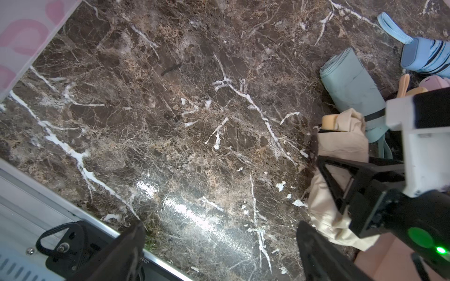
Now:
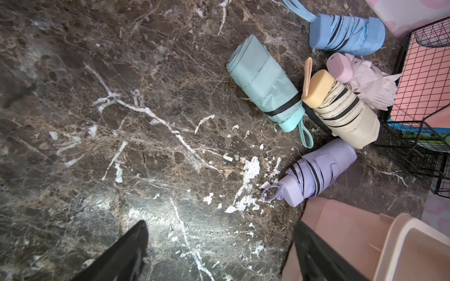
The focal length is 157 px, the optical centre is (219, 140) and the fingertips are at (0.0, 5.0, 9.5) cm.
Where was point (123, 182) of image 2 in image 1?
[219, 150]
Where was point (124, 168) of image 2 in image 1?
[222, 139]
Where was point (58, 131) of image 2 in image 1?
[186, 98]
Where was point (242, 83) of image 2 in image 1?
[333, 89]
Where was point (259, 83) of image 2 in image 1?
[350, 90]
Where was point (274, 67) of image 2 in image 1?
[366, 79]
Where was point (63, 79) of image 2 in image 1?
[198, 62]
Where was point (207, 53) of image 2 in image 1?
[303, 59]
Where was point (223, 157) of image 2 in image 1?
[300, 152]
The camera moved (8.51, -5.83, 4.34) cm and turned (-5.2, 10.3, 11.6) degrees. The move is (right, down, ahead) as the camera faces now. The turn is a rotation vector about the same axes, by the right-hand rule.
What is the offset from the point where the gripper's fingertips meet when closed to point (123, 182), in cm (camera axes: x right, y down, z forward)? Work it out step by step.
In image 1: (219, 150)
Lens distortion: small
Corrected for the turn = (219, 150) rotated by (5.2, -10.3, -11.6) degrees = (191, 139)
Shift in x = 191 - 123 = 68 px
Pixels from centre = 191 - 219 = -28 px
Depth = (focal length · move right - pixels from centre · move ahead) / shift = (157 · 8.51 - (-28) · 4.34) / 68 = (1336.07 - (-121.52)) / 68 = 1457.59 / 68 = 21.4 cm
Right of the camera ≈ -13.0 cm
Down from the camera ≈ 5.4 cm
Offset = (right, down, depth) - fingertips = (-13.0, 5.4, 21.4) - (0.0, 5.0, 9.5) = (-13.0, 0.4, 11.9) cm
Would closing now pinch that exact spot? no
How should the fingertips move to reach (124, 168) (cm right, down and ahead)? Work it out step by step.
In image 1: (222, 139)
Lens distortion: small
Corrected for the turn = (222, 139) rotated by (5.2, -10.3, -11.6) degrees = (192, 127)
Shift in x = 192 - 124 = 68 px
Pixels from centre = 192 - 219 = -27 px
Depth = (focal length · move right - pixels from centre · move ahead) / shift = (157 · 8.51 - (-27) · 4.34) / 68 = (1336.07 - (-117.18)) / 68 = 1453.25 / 68 = 21.4 cm
Right of the camera ≈ -12.9 cm
Down from the camera ≈ 3.6 cm
Offset = (right, down, depth) - fingertips = (-12.9, 3.6, 21.4) - (0.0, 5.0, 9.5) = (-12.9, -1.4, 11.9) cm
Would closing now pinch that exact spot? no
